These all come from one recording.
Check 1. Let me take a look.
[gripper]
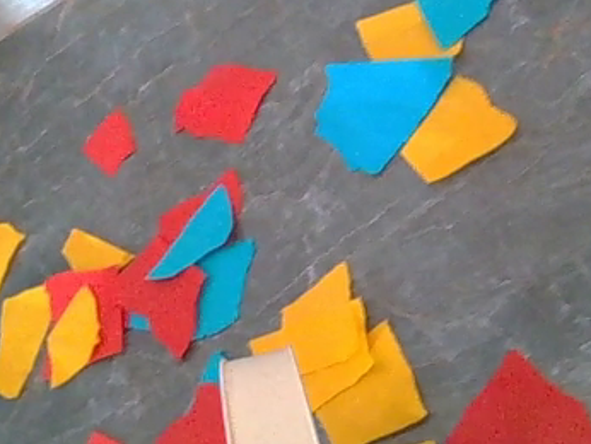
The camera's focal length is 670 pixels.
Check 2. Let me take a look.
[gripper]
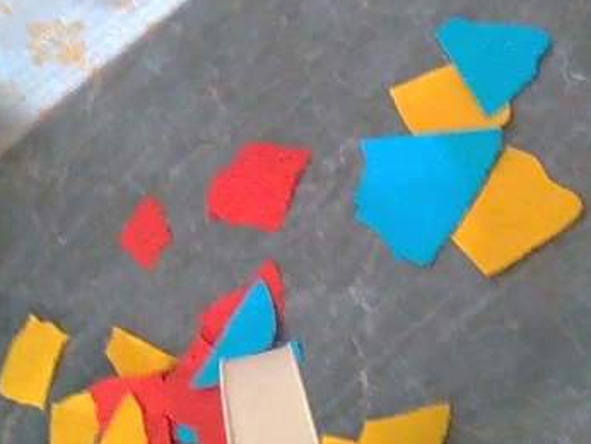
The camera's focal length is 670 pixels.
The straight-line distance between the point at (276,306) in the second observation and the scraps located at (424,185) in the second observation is 0.103 meters.
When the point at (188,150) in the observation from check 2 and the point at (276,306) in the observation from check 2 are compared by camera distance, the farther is the point at (188,150) in the observation from check 2.
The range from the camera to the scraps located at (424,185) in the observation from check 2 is 0.329 meters.
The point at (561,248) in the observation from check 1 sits 0.287 meters from the camera.
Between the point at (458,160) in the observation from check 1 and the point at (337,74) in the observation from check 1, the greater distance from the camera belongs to the point at (337,74) in the observation from check 1.
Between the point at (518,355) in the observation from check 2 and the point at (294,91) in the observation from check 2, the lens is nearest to the point at (518,355) in the observation from check 2.
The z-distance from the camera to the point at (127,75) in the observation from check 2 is 0.546 meters.
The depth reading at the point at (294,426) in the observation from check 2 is 0.165 meters.
